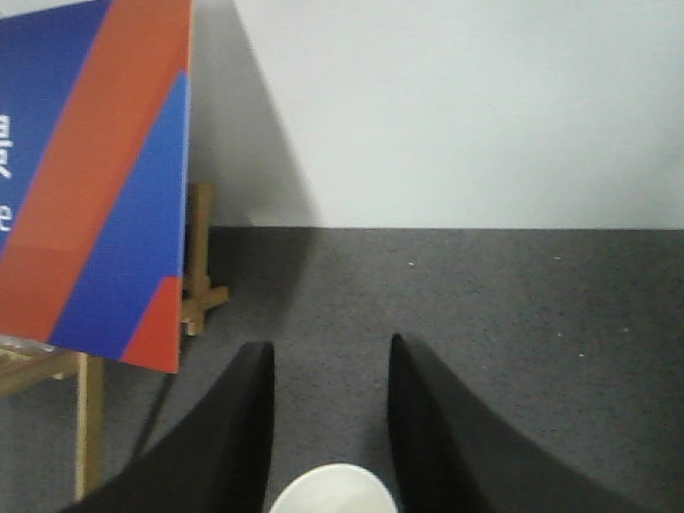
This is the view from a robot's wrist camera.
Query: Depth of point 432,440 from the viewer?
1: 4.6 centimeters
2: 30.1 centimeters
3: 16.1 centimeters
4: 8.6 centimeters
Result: 4: 8.6 centimeters
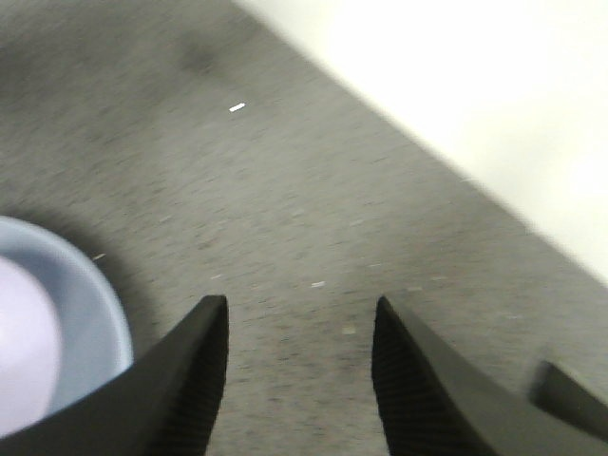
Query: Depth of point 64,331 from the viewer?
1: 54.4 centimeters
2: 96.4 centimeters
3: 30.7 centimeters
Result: 3: 30.7 centimeters
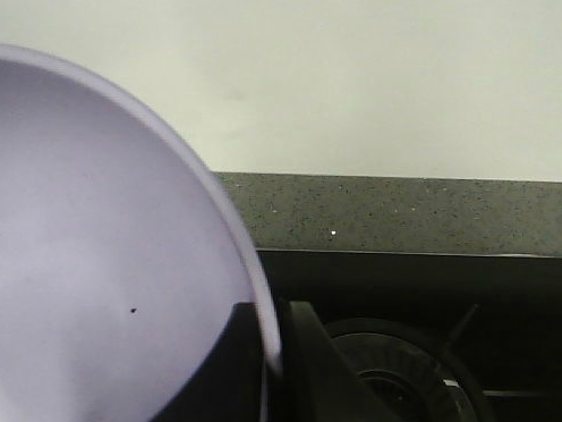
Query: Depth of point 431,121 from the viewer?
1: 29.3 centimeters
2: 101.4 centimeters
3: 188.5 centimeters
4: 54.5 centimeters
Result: 4: 54.5 centimeters
